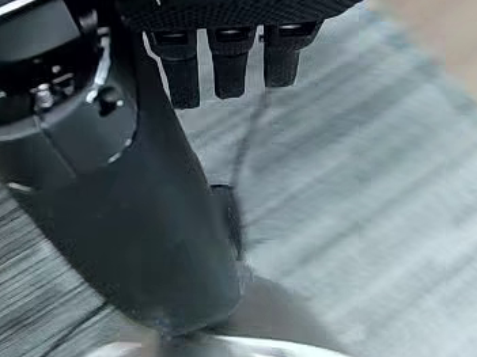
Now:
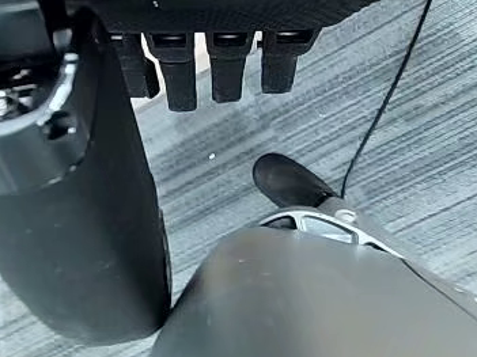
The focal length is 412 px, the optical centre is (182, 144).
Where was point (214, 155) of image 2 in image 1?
hidden
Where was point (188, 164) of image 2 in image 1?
hidden
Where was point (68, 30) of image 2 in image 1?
on the gripper
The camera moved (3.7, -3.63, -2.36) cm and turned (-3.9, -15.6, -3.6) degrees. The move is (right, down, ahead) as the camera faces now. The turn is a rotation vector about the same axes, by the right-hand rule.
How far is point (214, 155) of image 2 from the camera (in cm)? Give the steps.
In image 1: hidden, so can't triangulate
Depth by eye: about 63.1 cm
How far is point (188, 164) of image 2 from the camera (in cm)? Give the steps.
In image 1: hidden, so can't triangulate
Depth by eye: about 63.9 cm
